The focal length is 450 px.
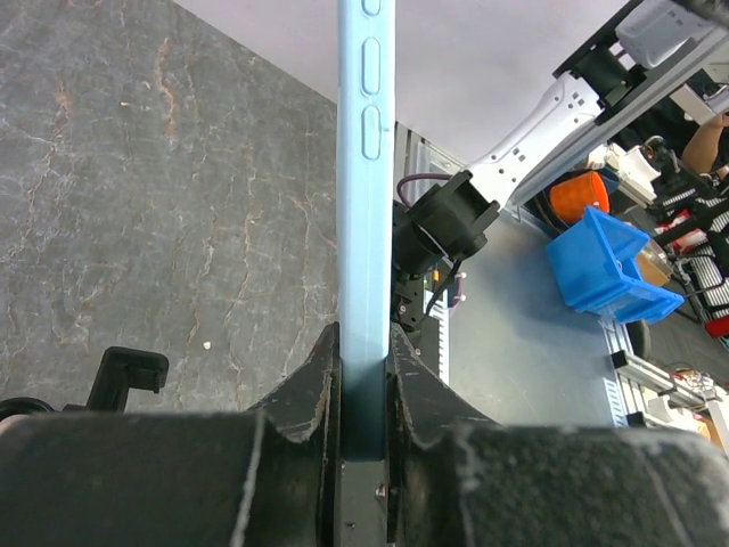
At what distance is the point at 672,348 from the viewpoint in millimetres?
3087

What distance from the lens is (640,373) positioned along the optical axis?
777 millimetres

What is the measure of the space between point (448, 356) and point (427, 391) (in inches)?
19.10

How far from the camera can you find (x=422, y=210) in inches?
19.52

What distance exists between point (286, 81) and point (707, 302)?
169.05 inches

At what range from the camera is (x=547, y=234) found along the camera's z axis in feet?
2.915

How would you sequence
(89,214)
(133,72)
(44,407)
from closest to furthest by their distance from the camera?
1. (44,407)
2. (89,214)
3. (133,72)

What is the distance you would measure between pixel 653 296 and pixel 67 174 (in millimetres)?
876

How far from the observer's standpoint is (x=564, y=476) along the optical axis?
0.032 metres

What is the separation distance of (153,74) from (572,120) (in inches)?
19.39

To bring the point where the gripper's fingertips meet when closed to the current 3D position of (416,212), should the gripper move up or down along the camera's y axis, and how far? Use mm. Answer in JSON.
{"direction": "up", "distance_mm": 89}

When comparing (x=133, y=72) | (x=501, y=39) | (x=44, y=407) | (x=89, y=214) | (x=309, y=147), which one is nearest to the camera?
(x=44, y=407)

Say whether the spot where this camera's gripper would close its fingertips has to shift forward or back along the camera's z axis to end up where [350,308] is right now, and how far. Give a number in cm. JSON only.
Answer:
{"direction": "back", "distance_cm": 4.5}

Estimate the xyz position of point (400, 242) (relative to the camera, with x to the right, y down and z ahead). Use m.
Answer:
(0.036, -0.041, 0.553)

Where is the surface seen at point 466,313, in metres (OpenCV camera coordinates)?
(0.134, 0.055, 0.628)

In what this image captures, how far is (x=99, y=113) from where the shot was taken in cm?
45.7

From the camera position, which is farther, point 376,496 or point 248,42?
point 248,42

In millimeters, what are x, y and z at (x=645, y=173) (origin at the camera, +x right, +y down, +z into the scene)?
(807, -298, 1302)

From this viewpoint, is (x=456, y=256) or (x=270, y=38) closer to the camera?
(x=456, y=256)

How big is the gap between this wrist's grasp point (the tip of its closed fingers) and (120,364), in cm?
10.3

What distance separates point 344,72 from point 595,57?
1.761 feet

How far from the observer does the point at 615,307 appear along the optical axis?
82.1 centimetres

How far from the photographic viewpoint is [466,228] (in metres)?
0.485

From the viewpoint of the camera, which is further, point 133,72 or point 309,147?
point 309,147

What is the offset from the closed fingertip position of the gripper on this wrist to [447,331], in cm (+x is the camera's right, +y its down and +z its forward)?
(10.1, 5.4, 43.4)

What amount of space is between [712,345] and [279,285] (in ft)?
13.954

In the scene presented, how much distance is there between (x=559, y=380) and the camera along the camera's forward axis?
672mm
